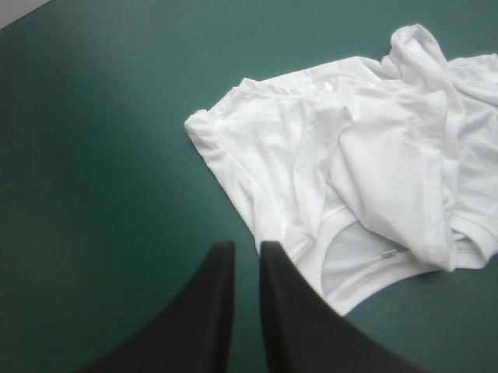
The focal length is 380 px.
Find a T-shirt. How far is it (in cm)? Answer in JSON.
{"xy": [350, 155], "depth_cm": 43.9}
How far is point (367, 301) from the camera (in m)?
0.39
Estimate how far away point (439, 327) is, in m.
0.37
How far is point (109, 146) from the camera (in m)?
0.49
